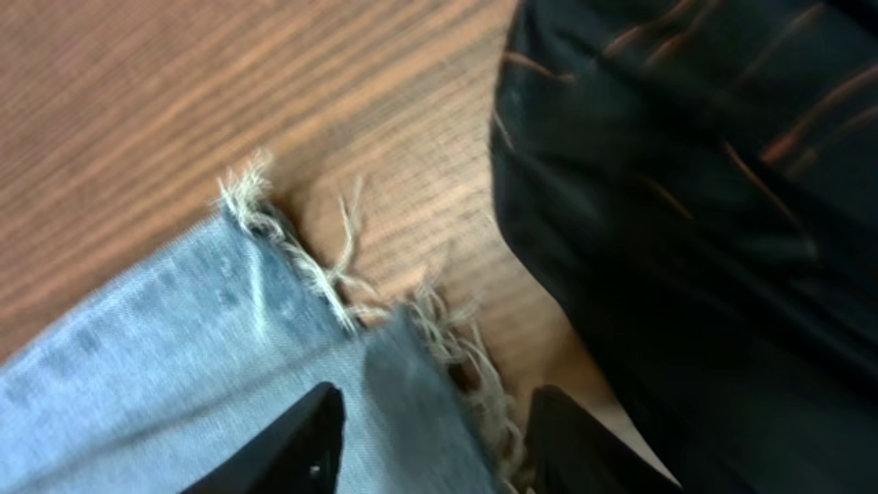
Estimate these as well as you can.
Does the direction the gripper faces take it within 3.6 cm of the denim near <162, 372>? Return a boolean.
False
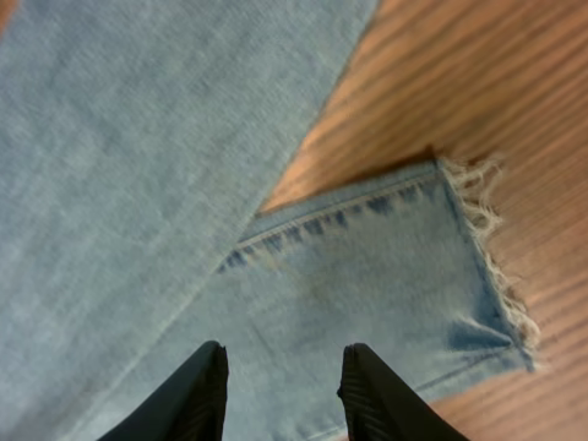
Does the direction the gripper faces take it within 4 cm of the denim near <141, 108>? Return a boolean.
False
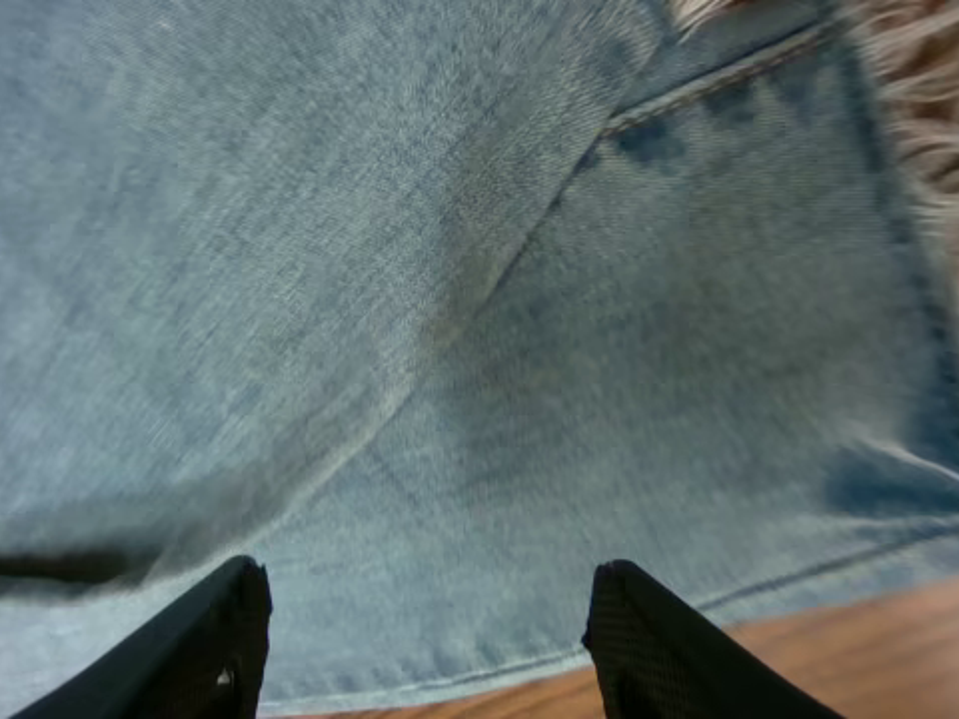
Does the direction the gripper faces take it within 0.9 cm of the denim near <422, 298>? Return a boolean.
False
